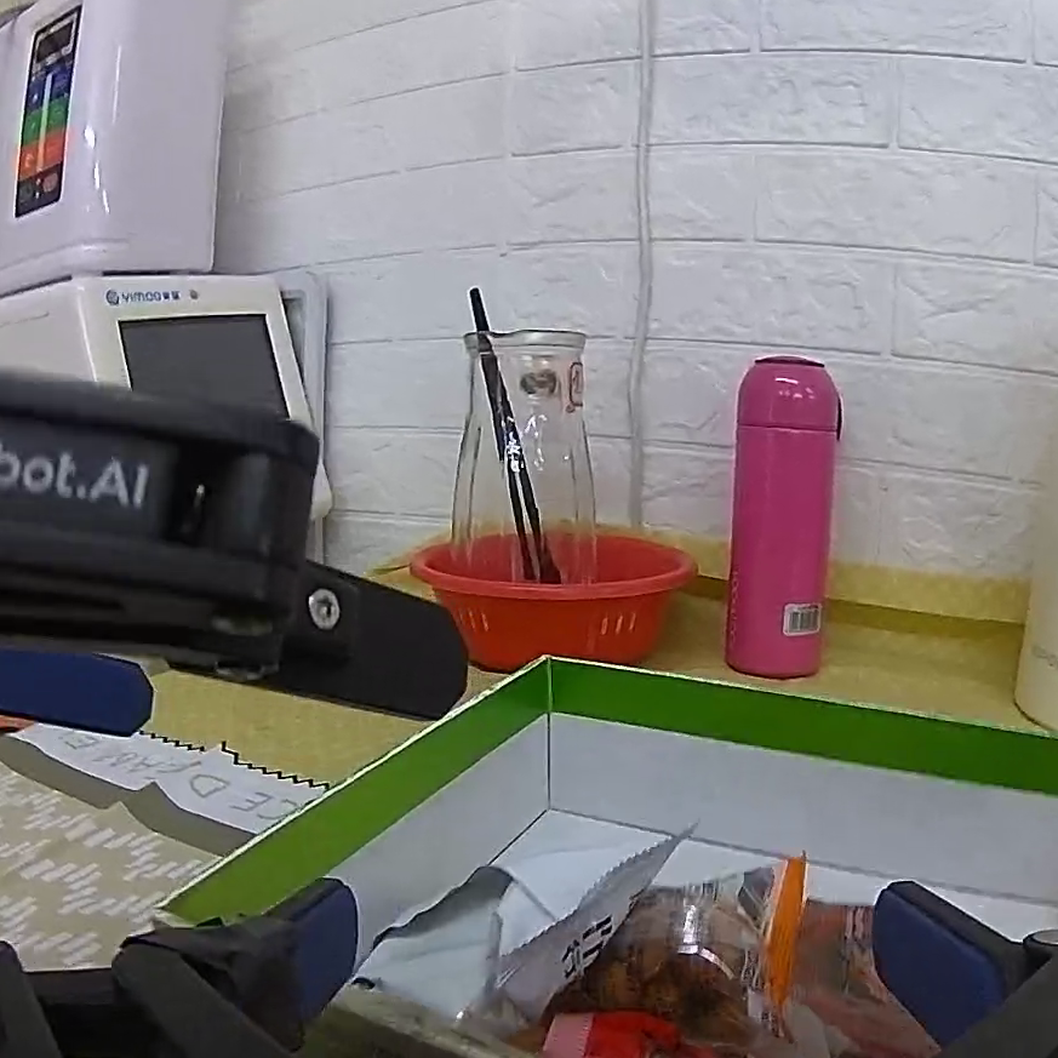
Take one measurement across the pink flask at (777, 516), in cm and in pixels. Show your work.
Physical size ≈ 6.2 cm
Edges: (732, 514), (832, 520)
Size in the image = sqrt((832 - 732)^2 + (520 - 514)^2) = 100 px
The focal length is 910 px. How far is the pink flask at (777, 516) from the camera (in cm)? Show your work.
Distance = focal length * physical size / size in the image = 910 * 6.2 / 100 = 56.4 cm
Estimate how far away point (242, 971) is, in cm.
8.5
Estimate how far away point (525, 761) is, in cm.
35.6
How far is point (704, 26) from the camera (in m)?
0.542
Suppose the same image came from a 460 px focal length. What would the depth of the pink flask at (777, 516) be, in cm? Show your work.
Distance = focal length * physical size / size in the image = 460 * 6.2 / 100 = 28.5 cm
